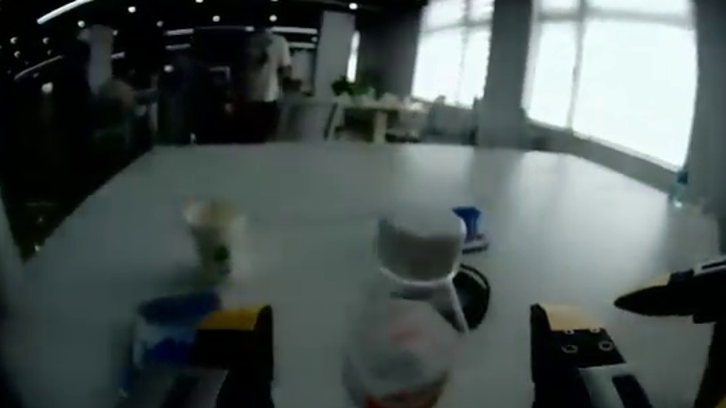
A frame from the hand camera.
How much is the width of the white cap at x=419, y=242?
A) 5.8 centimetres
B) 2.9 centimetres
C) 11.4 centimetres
B)
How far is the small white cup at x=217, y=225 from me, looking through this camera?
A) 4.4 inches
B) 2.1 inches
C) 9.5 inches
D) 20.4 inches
C)
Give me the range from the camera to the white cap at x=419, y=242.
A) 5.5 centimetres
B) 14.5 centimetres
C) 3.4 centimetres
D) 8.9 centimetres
D)
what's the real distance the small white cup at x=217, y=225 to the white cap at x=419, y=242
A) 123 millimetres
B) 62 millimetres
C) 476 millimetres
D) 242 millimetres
D)
